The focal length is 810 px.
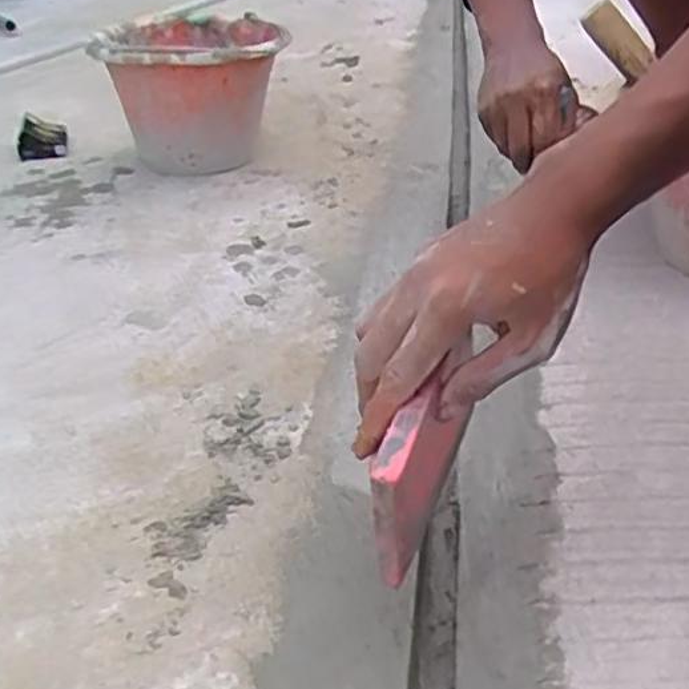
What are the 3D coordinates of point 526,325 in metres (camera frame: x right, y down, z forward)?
(0.090, -0.010, 0.403)

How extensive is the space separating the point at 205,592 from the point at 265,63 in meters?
0.722

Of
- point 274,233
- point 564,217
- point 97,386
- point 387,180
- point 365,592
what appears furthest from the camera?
point 387,180

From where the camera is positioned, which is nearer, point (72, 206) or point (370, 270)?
point (370, 270)

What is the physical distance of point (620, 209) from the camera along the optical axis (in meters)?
0.421

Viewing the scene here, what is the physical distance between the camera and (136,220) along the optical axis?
0.906 metres

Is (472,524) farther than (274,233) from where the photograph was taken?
No

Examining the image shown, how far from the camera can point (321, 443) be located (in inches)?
22.91

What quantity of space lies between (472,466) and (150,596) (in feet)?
0.755

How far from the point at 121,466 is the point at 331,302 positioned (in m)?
0.269

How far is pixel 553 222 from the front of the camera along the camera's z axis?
15.86 inches

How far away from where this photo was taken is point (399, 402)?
408mm

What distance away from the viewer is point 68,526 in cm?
51.6

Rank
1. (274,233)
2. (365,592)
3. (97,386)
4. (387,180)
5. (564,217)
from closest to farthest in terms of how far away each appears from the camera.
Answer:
1. (564,217)
2. (365,592)
3. (97,386)
4. (274,233)
5. (387,180)

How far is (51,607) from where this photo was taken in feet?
1.516

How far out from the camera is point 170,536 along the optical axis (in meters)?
0.507

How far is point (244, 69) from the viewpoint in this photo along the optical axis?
97.1 centimetres

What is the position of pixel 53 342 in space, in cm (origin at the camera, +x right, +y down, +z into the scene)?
(-24.8, -0.2, 68.6)

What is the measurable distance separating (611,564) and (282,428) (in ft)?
0.797

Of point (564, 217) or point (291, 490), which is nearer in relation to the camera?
point (564, 217)

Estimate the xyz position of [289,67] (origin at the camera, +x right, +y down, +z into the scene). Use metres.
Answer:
(-0.104, -0.523, 1.510)

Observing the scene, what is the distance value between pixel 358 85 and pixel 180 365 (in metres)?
0.889

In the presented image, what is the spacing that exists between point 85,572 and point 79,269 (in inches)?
15.97
